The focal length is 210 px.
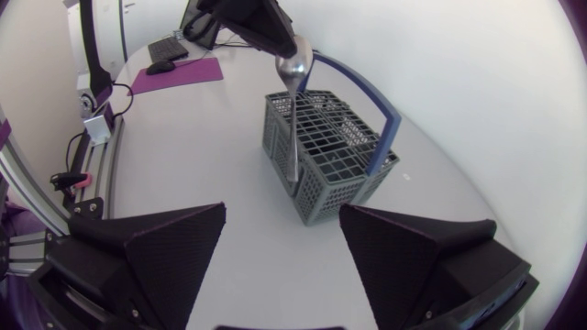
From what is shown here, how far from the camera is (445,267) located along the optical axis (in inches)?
1.40

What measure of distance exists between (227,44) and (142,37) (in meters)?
2.034

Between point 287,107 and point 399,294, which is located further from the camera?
point 287,107

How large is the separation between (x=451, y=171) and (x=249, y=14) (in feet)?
2.175

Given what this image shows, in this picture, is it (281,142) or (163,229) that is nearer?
(163,229)

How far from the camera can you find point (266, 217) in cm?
32.8

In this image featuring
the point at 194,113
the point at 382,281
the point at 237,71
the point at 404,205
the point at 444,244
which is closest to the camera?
the point at 444,244

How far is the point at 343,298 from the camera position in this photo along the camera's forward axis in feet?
0.792

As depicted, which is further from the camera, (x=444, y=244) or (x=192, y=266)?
(x=192, y=266)

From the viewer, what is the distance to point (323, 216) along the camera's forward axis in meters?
0.315

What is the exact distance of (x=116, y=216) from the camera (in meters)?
0.266

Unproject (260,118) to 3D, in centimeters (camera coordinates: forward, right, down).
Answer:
(51.8, -6.3, -9.0)

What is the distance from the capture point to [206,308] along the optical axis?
207mm

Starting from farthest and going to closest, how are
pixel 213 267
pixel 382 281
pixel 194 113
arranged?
1. pixel 194 113
2. pixel 213 267
3. pixel 382 281

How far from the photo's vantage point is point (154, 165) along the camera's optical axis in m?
0.363

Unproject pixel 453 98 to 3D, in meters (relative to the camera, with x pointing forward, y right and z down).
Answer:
(0.489, 0.540, -0.179)

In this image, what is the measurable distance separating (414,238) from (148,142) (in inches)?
19.76

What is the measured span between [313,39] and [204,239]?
47.33 inches

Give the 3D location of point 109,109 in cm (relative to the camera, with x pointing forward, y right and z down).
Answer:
(34.8, -40.7, -10.4)

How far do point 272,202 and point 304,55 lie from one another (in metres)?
0.261

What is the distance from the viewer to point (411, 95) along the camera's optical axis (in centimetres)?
64.0

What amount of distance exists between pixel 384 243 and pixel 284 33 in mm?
146

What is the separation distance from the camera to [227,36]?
1120 millimetres
